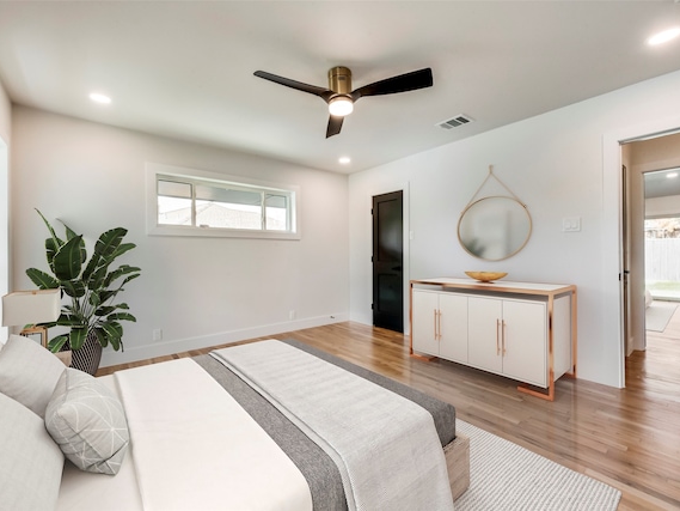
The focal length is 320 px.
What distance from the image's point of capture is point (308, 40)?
2057 millimetres

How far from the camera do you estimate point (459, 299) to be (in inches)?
126

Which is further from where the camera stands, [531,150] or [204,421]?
[531,150]

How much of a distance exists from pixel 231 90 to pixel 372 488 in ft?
9.38

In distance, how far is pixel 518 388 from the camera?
2.82 metres

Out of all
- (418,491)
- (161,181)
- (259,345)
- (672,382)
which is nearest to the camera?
(418,491)

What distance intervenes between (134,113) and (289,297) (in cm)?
292

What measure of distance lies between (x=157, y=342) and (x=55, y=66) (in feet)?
8.88

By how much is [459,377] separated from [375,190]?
298 centimetres

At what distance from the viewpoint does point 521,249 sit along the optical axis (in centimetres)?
341

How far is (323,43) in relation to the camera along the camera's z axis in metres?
2.10

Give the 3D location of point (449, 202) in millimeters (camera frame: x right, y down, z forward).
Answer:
(1364, -656, 4036)

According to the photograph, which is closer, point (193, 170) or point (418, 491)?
point (418, 491)

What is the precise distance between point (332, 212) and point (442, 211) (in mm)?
1865

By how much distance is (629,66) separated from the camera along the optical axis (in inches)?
95.7

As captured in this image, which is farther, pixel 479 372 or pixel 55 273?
pixel 479 372

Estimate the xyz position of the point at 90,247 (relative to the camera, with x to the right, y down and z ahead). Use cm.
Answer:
(-258, -9, 323)

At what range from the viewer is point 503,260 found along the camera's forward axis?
11.7 ft

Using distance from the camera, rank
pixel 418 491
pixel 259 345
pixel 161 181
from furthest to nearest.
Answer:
pixel 161 181 → pixel 259 345 → pixel 418 491

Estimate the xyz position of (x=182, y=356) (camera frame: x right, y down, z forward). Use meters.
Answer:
(-1.83, 1.16, 3.66)

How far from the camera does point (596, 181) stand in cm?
293

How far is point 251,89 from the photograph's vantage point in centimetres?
263

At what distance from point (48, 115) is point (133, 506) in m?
3.69
